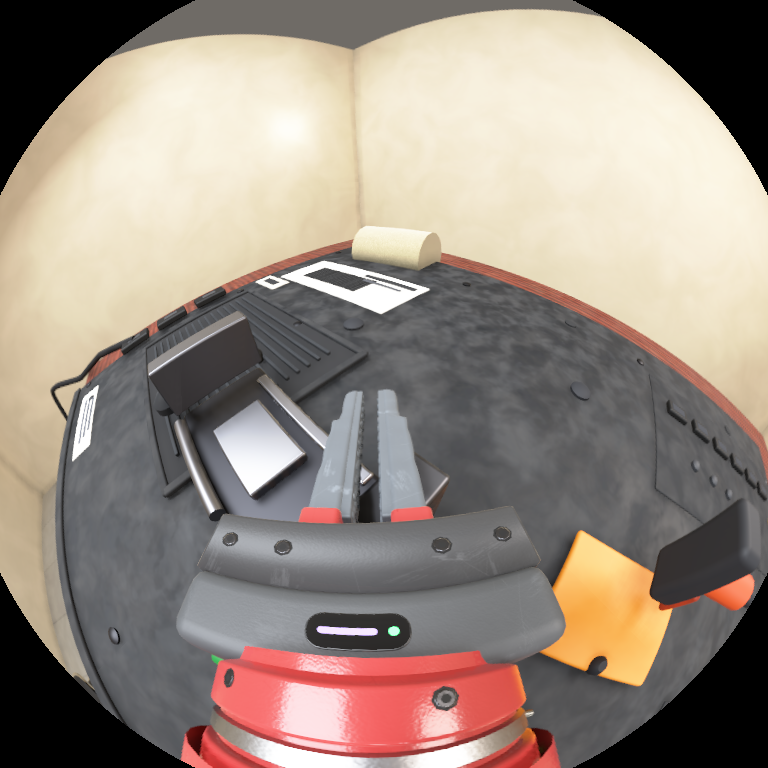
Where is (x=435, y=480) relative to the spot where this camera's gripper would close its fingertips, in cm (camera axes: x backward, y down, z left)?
(5.0, 3.5, -3.3)

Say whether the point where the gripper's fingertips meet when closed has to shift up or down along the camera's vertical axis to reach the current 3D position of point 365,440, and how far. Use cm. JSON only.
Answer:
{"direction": "down", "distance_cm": 4.5}

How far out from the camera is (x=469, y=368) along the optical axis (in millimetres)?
330

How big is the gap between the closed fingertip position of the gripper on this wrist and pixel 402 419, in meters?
0.04

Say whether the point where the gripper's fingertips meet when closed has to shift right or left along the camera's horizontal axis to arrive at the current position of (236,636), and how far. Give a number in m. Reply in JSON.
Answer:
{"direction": "left", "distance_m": 0.019}

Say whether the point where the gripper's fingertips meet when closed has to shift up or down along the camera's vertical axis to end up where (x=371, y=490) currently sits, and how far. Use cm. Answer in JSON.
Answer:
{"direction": "down", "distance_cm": 3.8}

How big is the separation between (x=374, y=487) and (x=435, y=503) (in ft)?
0.12

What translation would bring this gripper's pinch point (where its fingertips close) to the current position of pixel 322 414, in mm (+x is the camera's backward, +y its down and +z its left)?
(-112, 22, 60)

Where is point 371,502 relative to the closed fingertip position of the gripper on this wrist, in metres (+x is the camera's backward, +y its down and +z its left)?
(0.058, 0.043, -0.003)

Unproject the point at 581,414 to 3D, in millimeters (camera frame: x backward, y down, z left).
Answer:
(-262, 39, -253)

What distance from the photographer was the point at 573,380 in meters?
0.31

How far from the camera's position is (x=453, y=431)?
25.8 centimetres

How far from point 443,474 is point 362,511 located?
0.04 m

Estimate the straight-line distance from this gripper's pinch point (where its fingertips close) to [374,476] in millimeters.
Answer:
66

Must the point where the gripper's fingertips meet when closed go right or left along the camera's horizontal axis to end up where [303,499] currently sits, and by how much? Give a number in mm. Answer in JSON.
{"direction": "left", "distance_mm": 53}

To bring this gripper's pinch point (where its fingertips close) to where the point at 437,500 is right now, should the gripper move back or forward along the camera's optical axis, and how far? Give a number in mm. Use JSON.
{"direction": "back", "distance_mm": 45}

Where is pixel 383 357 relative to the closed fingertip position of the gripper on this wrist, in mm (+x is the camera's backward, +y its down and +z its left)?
(-183, -48, -8)

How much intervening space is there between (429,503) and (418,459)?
24mm

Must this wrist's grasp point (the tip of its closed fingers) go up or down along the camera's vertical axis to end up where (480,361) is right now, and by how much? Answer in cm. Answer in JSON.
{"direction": "up", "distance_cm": 4.3}

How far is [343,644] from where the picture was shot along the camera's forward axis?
0.03 metres
